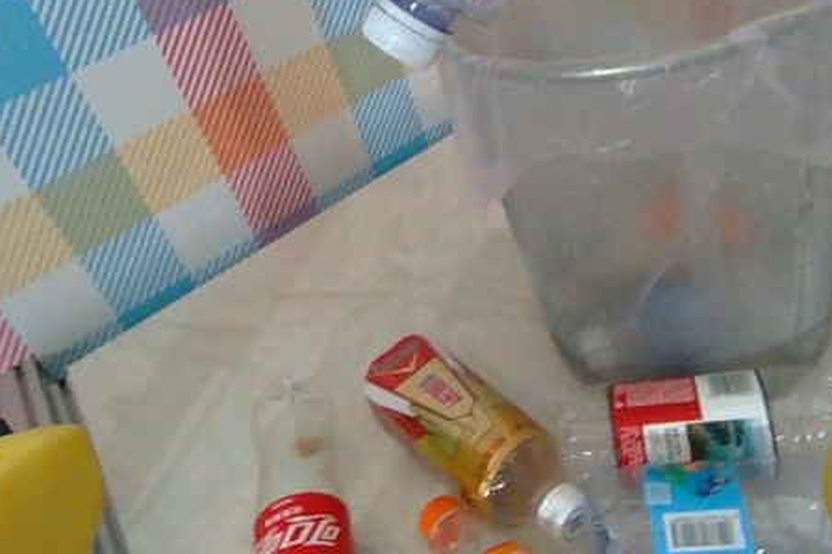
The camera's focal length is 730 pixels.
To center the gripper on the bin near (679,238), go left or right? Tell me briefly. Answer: I'd say right.
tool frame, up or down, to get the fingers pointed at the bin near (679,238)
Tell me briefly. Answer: It's down in the gripper's frame.
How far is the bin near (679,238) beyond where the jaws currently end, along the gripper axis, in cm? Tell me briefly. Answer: Around 27.9 centimetres forward.
